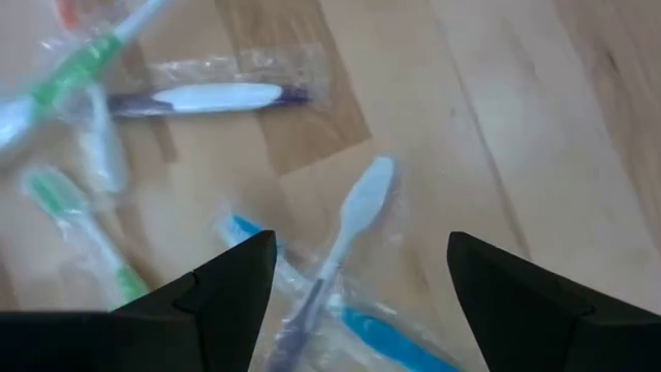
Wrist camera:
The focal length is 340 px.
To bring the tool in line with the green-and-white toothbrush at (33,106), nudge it left.
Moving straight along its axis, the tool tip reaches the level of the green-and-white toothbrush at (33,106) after 65 millimeters.
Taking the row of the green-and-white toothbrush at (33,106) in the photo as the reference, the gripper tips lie below it.
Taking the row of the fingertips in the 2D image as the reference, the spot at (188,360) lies below it.
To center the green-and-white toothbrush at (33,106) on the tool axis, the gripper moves 151 millimeters to the left and 36 millimeters up.
